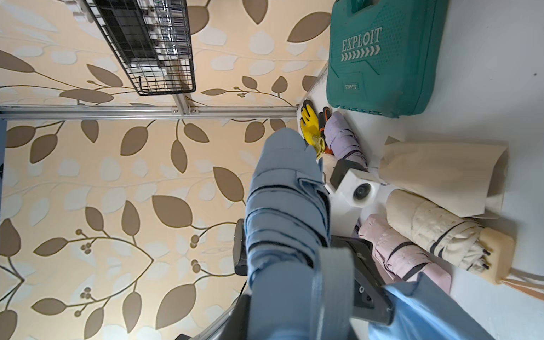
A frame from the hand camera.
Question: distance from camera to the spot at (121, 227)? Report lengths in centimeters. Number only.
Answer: 85.0

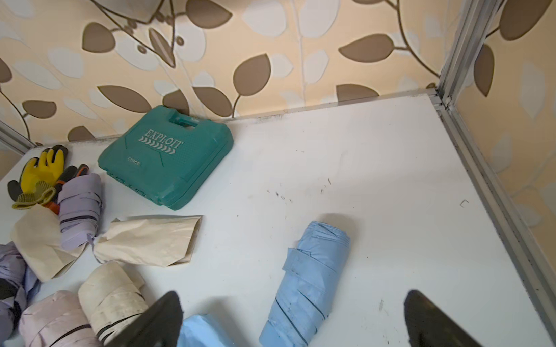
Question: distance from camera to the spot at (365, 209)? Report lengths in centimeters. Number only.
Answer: 36.5

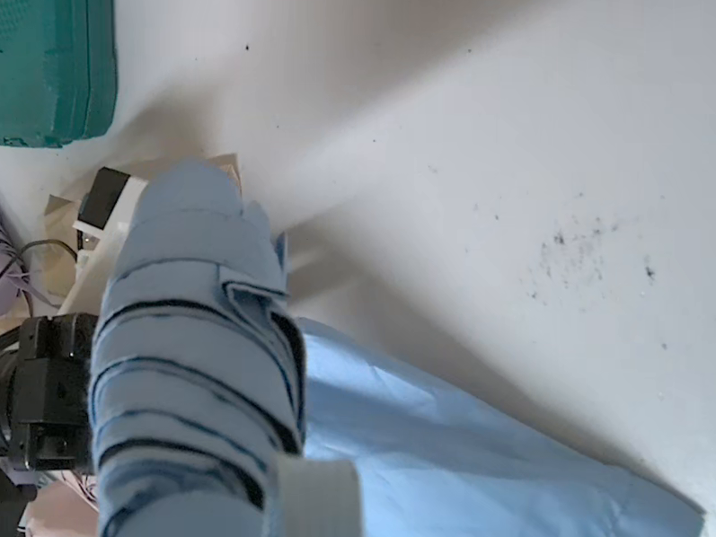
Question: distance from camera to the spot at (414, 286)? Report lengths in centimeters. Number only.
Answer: 29.2

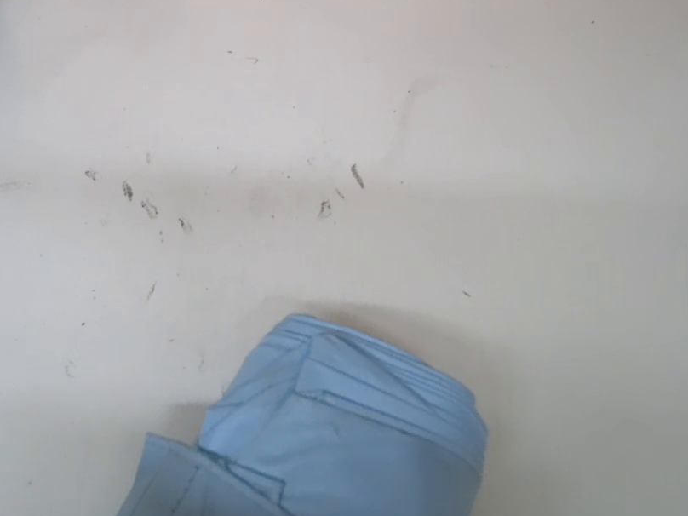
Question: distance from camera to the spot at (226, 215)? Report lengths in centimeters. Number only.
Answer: 23.4

